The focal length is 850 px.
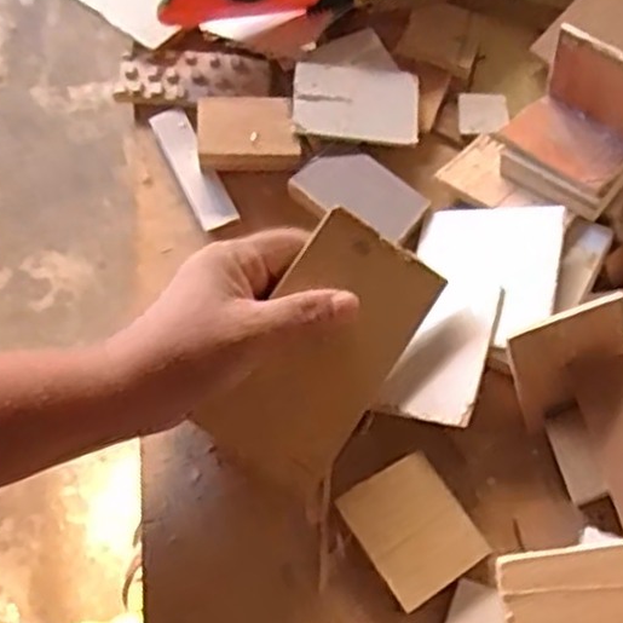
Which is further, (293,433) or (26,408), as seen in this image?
(293,433)

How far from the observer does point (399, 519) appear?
16.87 inches

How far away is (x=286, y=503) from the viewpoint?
445mm

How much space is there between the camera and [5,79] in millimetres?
1646

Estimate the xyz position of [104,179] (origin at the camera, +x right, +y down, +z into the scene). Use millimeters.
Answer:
(-359, -231, 1516)

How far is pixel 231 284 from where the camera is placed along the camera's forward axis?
0.415 metres

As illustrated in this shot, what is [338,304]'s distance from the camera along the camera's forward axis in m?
0.422

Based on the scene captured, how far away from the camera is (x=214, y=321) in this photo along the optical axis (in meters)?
0.403

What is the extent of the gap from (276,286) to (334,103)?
0.141 meters

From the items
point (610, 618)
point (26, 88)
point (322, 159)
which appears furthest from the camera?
point (26, 88)

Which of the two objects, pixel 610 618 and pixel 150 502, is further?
pixel 150 502

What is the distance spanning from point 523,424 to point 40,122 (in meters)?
1.380

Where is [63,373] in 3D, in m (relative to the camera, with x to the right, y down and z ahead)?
(-0.111, 0.028, 0.395)

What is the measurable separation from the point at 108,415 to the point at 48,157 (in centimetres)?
126.7

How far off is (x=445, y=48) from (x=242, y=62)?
130 mm

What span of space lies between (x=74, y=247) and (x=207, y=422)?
1.126m

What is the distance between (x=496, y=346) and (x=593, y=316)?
0.055m

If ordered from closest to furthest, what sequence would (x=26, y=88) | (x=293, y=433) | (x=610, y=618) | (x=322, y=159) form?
(x=610, y=618)
(x=293, y=433)
(x=322, y=159)
(x=26, y=88)

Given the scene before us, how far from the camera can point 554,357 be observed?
0.421 m

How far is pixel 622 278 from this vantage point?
1.543 feet

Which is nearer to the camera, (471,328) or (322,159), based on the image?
(471,328)

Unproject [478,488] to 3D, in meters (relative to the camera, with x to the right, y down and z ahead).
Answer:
(0.089, 0.094, 0.447)

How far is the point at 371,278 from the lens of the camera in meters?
0.436
